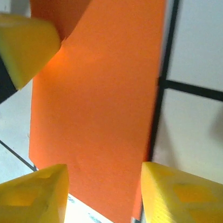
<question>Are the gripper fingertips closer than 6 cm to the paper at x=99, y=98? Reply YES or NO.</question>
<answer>YES.</answer>
